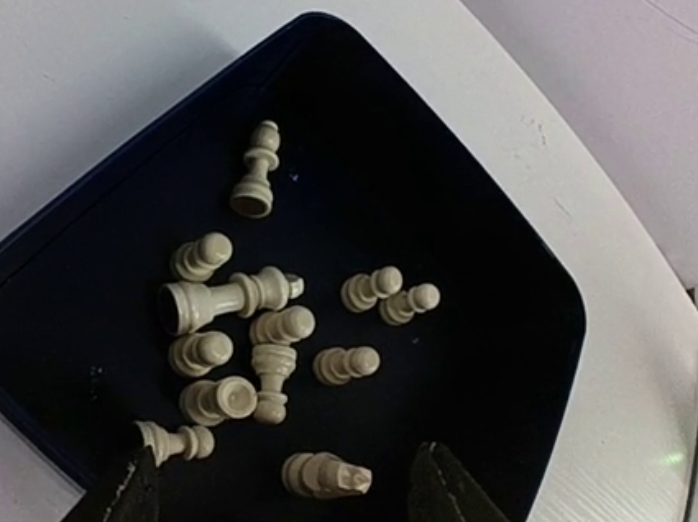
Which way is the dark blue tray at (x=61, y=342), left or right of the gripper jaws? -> left
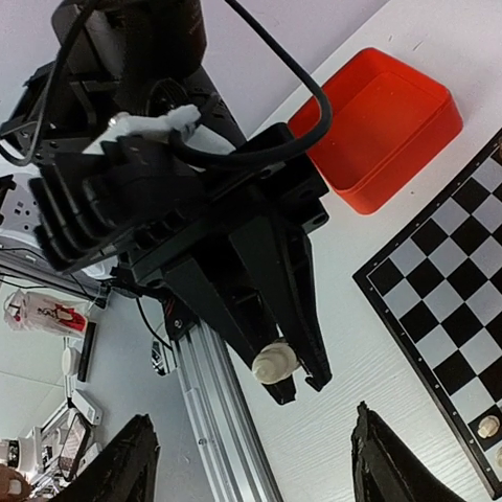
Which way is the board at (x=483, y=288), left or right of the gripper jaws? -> right
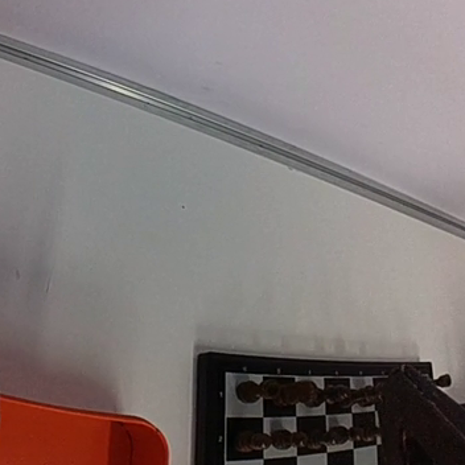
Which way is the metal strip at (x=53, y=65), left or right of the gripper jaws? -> left
